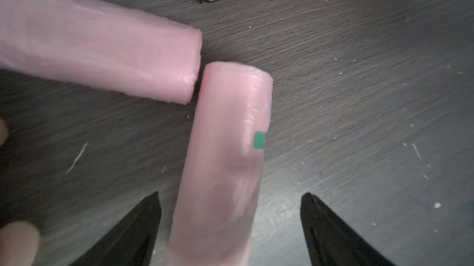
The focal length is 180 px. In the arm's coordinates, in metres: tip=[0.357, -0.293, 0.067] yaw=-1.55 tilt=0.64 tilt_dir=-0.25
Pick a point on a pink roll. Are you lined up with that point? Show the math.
Pink roll: pixel (45, 32)
Spot straight below the gripper: (227, 206)
Offset right in the image ≈ -0.092 m
Offset up in the image ≈ 0.084 m
Image right, in the arm's axes = (cos(yaw), sin(yaw)) = (cos(-1.55), sin(-1.55)) = (0.021, -1.000)
Image up, in the arm's axes = (-sin(yaw), cos(yaw)) = (1.000, 0.021)
Move = offset right · image right + offset up · image up = -0.092 · (0.021, -1.000) + 0.084 · (1.000, 0.021) = (0.082, 0.094) m
Target = tip + move = (0.357, -0.293) + (0.082, 0.094) = (0.439, -0.199) m
Length of the move = √(0.082² + 0.094²) = 0.125 m
Lined up (within 0.02 m)? 0.125 ≥ 0.02, so no
